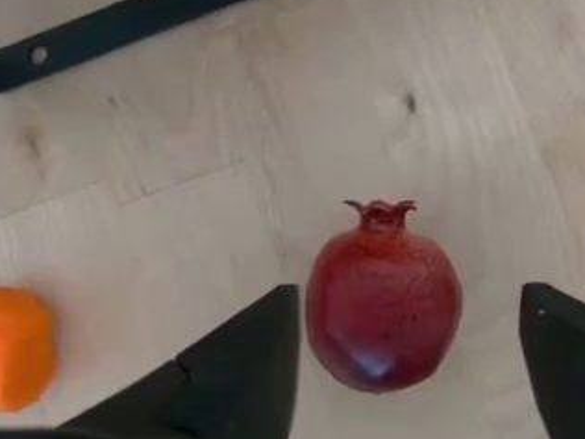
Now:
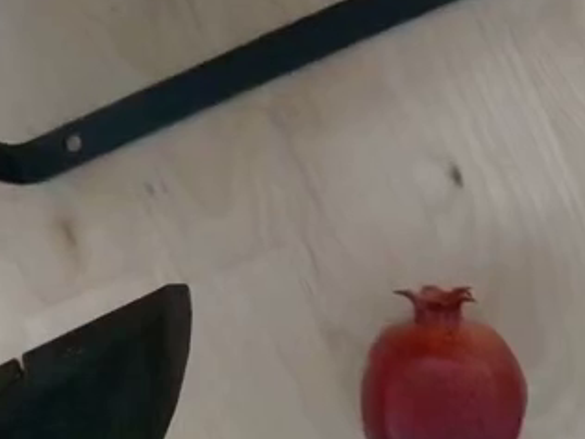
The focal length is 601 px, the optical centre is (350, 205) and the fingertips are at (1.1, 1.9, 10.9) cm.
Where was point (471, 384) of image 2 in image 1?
[408, 283]
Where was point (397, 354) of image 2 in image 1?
[340, 258]
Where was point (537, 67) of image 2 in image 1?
[494, 2]
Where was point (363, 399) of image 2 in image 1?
[307, 300]
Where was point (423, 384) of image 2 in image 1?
[362, 282]
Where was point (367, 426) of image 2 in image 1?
[309, 323]
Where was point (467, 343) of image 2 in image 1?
[407, 247]
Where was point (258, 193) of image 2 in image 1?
[218, 112]
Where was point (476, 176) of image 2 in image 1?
[430, 105]
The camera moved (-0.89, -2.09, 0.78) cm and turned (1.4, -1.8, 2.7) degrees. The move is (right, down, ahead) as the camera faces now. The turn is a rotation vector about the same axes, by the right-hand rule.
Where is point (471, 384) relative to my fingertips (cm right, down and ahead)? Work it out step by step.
Match in image 1: (408, 283)
Lens distortion: small
Without the rotation = (408, 283) rotated by (-1.4, 1.8, -2.7) degrees = (431, 295)
Shift in y = 295 - 384 = -89 px
Pixels from centre = 295 - 205 = 90 px
Depth = (focal length * move down - pixels from centre * move ahead) / shift = (601 * (-2.09) - 90 * 0.78) / (-89) = (-1256.09 - 70.2) / (-89) = -1326.29 / (-89) = 14.9 cm
Right of the camera = (x - centre x) * depth / focal length = (471 - 350) * 14.9 / 601 = 3.0 cm
Down from the camera = (y - centre y) * depth / focal length = (384 - 205) * 14.9 / 601 = 4.4 cm
From the fingertips = (right, down, depth) - fingertips = (3.0, 4.4, 14.9) - (1.1, 1.9, 10.9) = (1.9, 2.5, 4.0) cm
Would the fingertips close on that exact spot? no
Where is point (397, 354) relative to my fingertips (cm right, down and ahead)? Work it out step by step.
Match in image 1: (340, 258)
Lens distortion: small
Without the rotation = (340, 258) rotated by (-1.4, 1.8, -2.7) degrees = (362, 273)
Shift in y = 273 - 354 = -81 px
Pixels from centre = 273 - 205 = 68 px
Depth = (focal length * move down - pixels from centre * move ahead) / shift = (601 * (-2.09) - 68 * 0.78) / (-81) = (-1256.09 - 53.04) / (-81) = -1309.13 / (-81) = 16.2 cm
Right of the camera = (x - centre x) * depth / focal length = (397 - 350) * 16.2 / 601 = 1.3 cm
Down from the camera = (y - centre y) * depth / focal length = (354 - 205) * 16.2 / 601 = 4.0 cm
From the fingertips = (right, down, depth) - fingertips = (1.3, 4.0, 16.2) - (1.1, 1.9, 10.9) = (0.2, 2.1, 5.3) cm
Would the fingertips close on that exact spot? no
